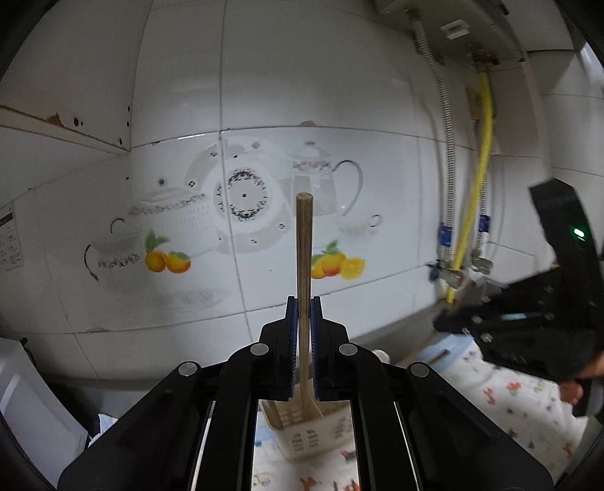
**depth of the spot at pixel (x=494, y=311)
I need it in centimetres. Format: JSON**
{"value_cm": 13.7}

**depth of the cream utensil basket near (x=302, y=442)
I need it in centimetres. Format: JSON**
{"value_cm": 22.9}

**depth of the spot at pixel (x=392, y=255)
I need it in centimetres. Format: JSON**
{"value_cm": 39.2}

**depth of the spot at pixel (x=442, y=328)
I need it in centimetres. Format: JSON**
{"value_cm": 16.9}

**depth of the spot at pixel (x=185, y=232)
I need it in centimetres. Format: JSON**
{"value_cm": 26.9}

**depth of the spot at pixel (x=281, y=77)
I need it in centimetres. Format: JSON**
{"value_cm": 25.9}

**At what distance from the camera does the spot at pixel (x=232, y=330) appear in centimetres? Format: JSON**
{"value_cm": 32.3}

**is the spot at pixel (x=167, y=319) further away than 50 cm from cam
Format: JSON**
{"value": false}

